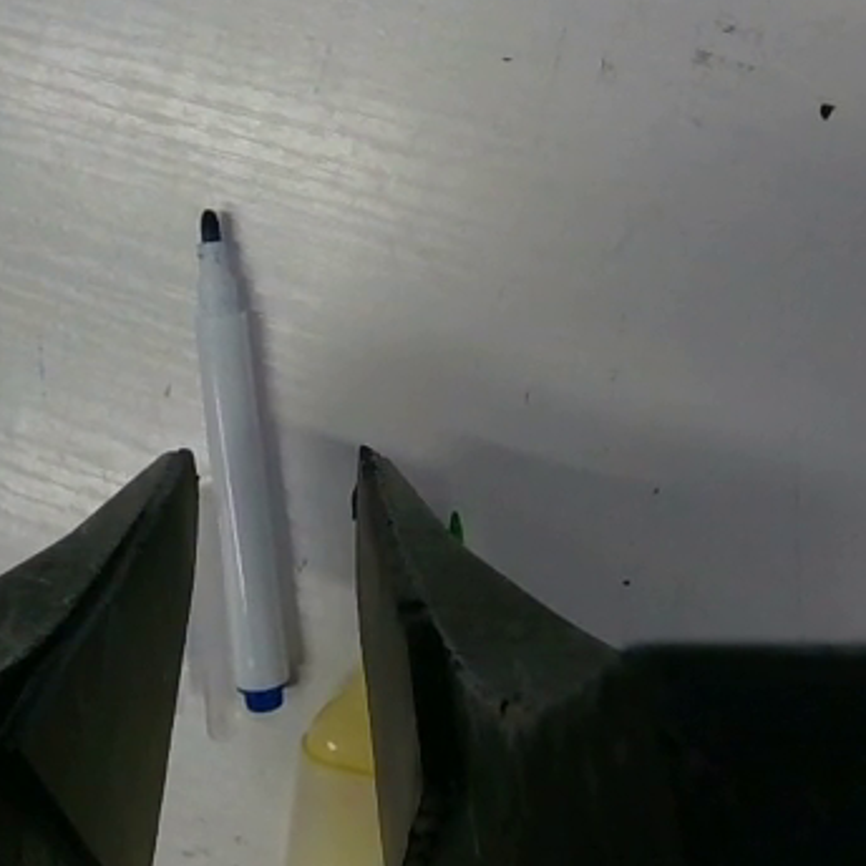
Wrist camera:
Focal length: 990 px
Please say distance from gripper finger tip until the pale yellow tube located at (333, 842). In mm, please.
Around 76 millimetres, I'd say.
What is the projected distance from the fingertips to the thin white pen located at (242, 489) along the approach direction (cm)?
It's 1.2 centimetres.
